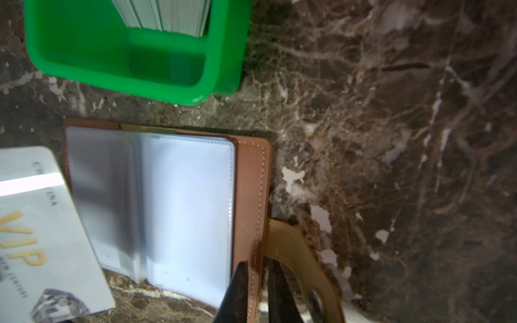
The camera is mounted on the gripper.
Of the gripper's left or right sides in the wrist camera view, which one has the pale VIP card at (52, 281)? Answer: left
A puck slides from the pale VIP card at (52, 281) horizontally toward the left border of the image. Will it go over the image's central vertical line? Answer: no
